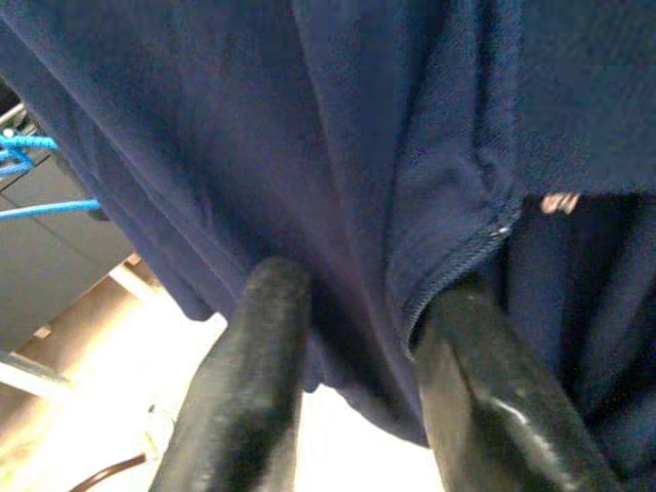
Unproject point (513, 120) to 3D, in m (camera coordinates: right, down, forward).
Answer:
(0.030, -0.020, 0.069)

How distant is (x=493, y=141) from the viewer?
0.070 m

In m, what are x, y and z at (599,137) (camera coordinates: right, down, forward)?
(0.044, -0.017, 0.069)

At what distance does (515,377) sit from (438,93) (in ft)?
0.154

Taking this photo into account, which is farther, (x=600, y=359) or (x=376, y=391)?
(x=376, y=391)

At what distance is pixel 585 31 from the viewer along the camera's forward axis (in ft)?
0.208

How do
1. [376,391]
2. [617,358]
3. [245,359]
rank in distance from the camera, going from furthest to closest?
[376,391] → [617,358] → [245,359]

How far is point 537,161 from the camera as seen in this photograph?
0.071 m

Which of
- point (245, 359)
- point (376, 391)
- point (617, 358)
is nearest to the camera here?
point (245, 359)

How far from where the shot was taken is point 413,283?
0.075 m

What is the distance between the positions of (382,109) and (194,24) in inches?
1.95

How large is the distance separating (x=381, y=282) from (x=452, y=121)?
0.113 feet

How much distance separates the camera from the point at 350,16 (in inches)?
2.71

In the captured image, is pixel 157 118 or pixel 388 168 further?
pixel 157 118

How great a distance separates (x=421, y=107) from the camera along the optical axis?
73 mm

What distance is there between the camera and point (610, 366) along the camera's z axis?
0.329 feet

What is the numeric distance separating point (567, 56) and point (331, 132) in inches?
1.59

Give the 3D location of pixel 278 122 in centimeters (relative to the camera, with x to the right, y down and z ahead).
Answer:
(-1.2, -2.7, 9.2)

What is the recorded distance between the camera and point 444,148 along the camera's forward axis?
72 millimetres

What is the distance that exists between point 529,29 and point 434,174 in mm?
26

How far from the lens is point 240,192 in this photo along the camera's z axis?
0.362 ft

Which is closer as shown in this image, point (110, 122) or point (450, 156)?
point (450, 156)
